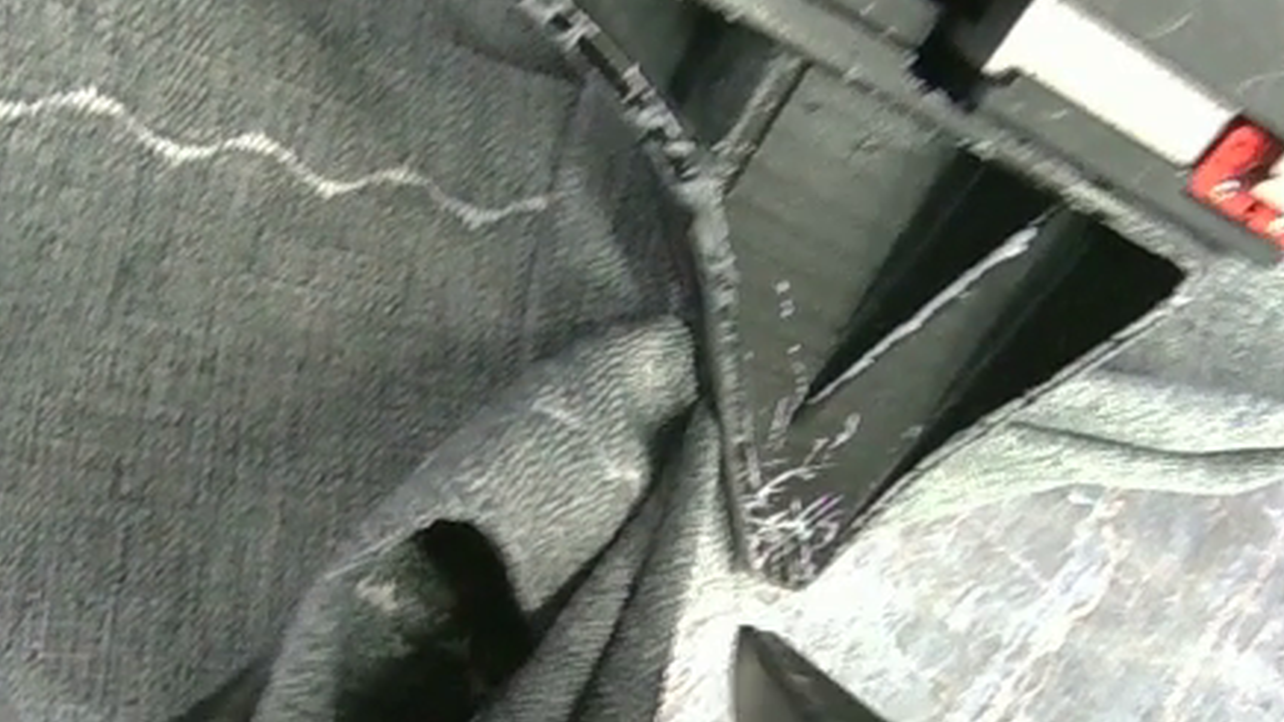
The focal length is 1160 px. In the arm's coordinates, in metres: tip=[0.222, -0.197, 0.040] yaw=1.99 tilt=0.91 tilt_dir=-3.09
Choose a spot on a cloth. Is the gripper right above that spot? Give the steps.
Cloth: pixel (204, 281)
Where the gripper would land: (525, 664)
Offset right in the picture ~ -0.034 m
Offset up in the picture ~ 0.051 m
Picture right, in the arm's axes = (cos(yaw), sin(yaw)) = (cos(1.99), sin(1.99)) = (-0.407, 0.913)
Picture up, in the arm's axes = (-sin(yaw), cos(yaw)) = (-0.913, -0.407)
Move = offset right * picture right + offset up * picture up = -0.034 * (-0.407, 0.913) + 0.051 * (-0.913, -0.407) = (-0.033, -0.052) m
Target = tip + move = (0.222, -0.197) + (-0.033, -0.052) = (0.189, -0.249) m
Length of the move = sqrt((-0.033)**2 + (-0.052)**2) = 0.062 m
Lined up (within 0.02 m)? 0.062 >= 0.02, so no
